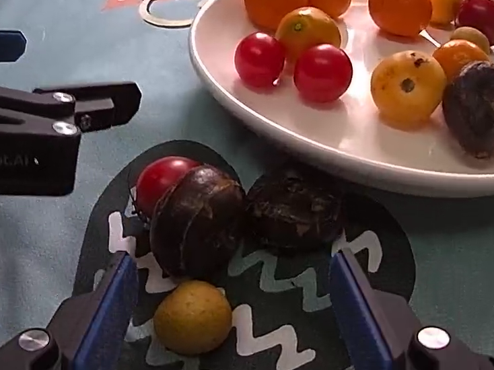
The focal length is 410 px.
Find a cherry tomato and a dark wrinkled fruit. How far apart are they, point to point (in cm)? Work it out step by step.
Cherry tomato: at (321, 71), depth ≈ 20.2 cm
Dark wrinkled fruit: at (478, 101), depth ≈ 16.2 cm
Gap across the image ≈ 6.8 cm
Depth gap = 20.2 - 16.2 = 4.0 cm
Total distance = √(gap across the image² + depth gap²) = √(6.8² + 4.0²) = 7.9 cm
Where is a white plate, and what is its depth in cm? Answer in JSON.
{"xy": [343, 138], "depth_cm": 19.7}
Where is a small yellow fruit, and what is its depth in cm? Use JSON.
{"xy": [194, 317], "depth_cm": 12.7}
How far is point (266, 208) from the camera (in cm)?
15.9
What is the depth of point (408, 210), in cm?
17.5
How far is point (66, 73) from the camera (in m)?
0.271
